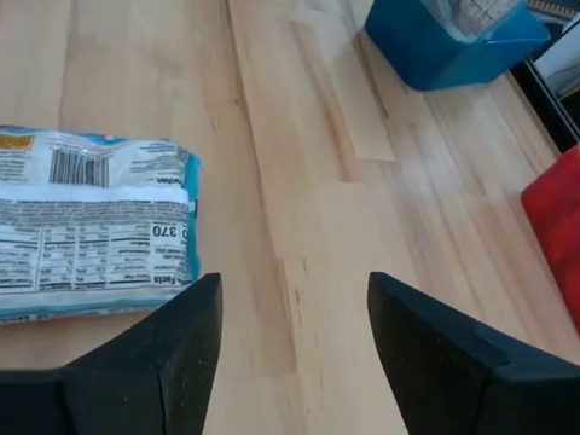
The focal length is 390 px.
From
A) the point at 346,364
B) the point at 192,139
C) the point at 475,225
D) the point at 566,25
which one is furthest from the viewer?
the point at 566,25

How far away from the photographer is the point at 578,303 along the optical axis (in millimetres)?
343

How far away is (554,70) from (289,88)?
2466 millimetres

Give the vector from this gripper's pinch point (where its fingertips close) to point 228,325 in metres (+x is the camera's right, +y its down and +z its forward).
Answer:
(-0.039, 0.045, 0.120)

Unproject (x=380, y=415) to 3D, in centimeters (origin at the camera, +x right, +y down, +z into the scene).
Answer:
(5.4, 11.9, 23.9)

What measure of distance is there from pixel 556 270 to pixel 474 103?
0.674 ft

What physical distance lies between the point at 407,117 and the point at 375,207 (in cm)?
12.9

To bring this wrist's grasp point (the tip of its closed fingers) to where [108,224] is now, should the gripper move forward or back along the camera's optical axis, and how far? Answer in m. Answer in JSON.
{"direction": "forward", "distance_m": 0.082}

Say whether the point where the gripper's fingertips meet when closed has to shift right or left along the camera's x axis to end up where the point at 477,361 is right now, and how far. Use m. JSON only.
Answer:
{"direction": "right", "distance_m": 0.027}

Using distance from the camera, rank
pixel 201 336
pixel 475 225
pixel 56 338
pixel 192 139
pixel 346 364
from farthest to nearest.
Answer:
pixel 475 225
pixel 192 139
pixel 346 364
pixel 56 338
pixel 201 336

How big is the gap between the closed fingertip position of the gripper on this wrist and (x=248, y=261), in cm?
14.8

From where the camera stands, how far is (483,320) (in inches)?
12.15

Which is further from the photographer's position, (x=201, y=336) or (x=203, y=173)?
(x=203, y=173)

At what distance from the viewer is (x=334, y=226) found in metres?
0.30

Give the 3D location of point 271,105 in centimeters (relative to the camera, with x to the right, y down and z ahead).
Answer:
(-1.7, -9.5, 33.4)

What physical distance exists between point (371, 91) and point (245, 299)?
0.853ft

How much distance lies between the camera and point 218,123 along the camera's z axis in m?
0.30

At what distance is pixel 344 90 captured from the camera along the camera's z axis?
38.3 centimetres

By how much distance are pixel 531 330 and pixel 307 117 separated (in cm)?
25.0

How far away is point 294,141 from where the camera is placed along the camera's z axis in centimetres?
32.3

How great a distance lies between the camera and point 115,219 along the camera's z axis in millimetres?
194

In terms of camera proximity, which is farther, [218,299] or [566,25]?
[566,25]

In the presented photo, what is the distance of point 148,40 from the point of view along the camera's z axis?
1.038 feet

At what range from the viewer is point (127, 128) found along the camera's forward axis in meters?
0.27

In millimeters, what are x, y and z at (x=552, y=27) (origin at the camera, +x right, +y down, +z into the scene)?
(353, -256, 552)

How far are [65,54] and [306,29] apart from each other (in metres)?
0.24

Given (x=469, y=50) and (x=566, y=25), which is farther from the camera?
(x=566, y=25)
